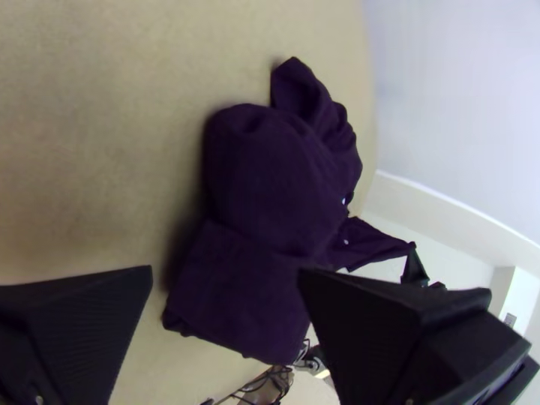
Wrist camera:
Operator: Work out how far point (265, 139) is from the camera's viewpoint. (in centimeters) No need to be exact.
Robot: 14
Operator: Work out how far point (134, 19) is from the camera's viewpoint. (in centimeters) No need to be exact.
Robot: 9
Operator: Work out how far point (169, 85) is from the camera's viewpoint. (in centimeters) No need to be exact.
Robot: 12
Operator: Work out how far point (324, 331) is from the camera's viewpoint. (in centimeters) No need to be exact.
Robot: 9
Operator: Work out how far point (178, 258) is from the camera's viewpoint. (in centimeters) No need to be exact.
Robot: 17
